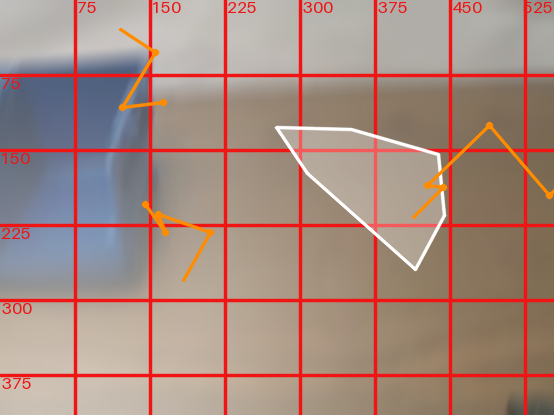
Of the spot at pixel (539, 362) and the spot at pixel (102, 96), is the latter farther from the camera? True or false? true
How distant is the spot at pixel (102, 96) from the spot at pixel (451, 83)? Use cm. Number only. 29.3
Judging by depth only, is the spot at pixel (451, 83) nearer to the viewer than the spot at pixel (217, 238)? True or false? false
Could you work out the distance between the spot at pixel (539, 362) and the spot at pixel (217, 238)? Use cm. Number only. 18.4
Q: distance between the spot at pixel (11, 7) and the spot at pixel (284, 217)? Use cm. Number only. 30.5
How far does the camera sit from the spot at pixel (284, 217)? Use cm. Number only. 44.5
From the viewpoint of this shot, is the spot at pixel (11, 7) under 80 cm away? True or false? true
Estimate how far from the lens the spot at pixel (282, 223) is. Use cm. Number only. 44.1
